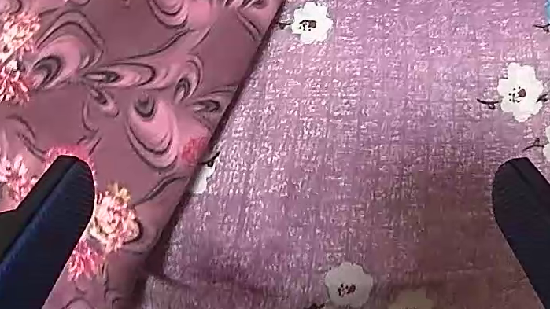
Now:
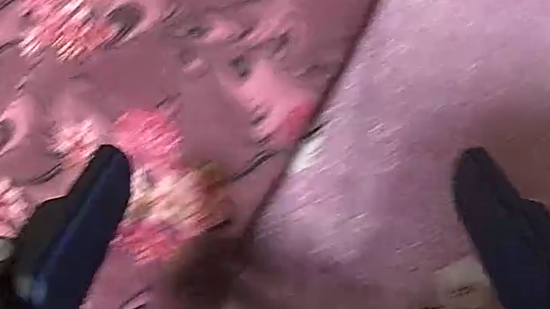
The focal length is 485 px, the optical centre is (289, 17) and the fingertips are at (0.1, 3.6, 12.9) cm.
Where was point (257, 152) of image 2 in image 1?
[162, 177]
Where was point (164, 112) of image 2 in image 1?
[85, 146]
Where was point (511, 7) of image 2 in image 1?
[384, 47]
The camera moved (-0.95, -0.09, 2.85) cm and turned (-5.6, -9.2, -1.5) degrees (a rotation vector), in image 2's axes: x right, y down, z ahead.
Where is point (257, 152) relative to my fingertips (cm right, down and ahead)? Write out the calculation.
In image 1: (162, 177)
Lens distortion: too large to triangulate
Estimated depth: about 14.4 cm
Right of the camera = (x - centre x) * depth / focal length = (257 - 289) * 14.4 / 485 = -1.0 cm
Down from the camera = (y - centre y) * depth / focal length = (152 - 17) * 14.4 / 485 = 4.0 cm
Offset = (right, down, depth) - fingertips = (-1.0, 4.0, 14.4) - (0.1, 3.6, 12.9) = (-1.1, 0.4, 1.5) cm
Between the fingers? maybe
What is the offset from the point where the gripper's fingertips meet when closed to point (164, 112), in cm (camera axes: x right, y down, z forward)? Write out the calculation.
In image 1: (85, 146)
Lens distortion: too large to triangulate
Estimated depth: about 15.1 cm
Right of the camera: about -4.0 cm
Down from the camera: about 3.1 cm
Offset = (right, down, depth) - fingertips = (-4.0, 3.1, 15.1) - (0.1, 3.6, 12.9) = (-4.1, -0.5, 2.2) cm
Between the fingers? no
